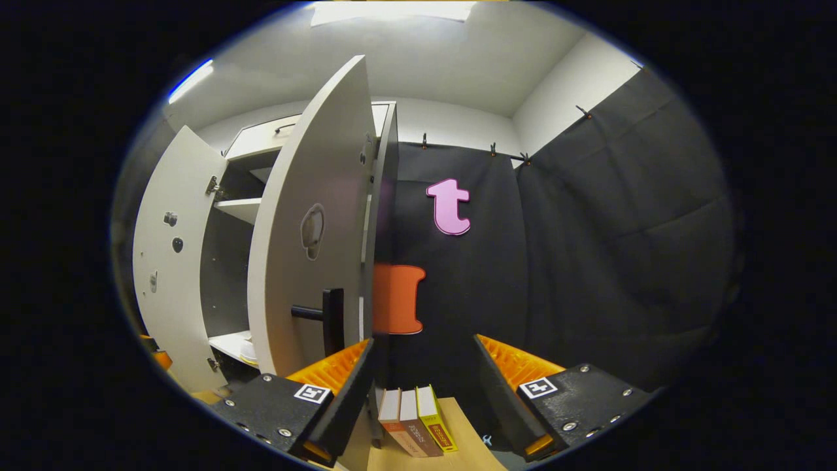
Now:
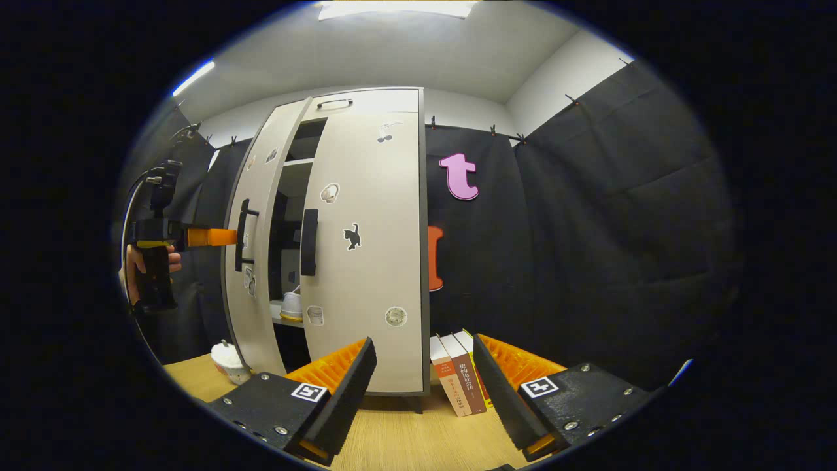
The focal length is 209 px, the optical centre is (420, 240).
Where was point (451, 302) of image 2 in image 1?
[431, 351]
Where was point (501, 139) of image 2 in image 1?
[502, 159]
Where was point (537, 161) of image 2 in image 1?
[542, 187]
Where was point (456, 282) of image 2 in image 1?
[433, 327]
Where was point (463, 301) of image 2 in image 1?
[445, 351]
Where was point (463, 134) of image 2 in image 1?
[458, 155]
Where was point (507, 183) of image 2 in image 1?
[504, 214]
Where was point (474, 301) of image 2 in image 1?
[457, 350]
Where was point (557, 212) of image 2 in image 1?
[560, 250]
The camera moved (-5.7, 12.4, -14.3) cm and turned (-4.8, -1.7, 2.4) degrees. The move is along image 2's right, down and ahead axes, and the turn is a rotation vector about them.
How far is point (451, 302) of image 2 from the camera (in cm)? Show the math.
In image 1: (431, 351)
Lens distortion: too large to triangulate
Depth ≈ 93.8 cm
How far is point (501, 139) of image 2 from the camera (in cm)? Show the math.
In image 1: (502, 159)
Lens distortion: too large to triangulate
Depth ≈ 117.0 cm
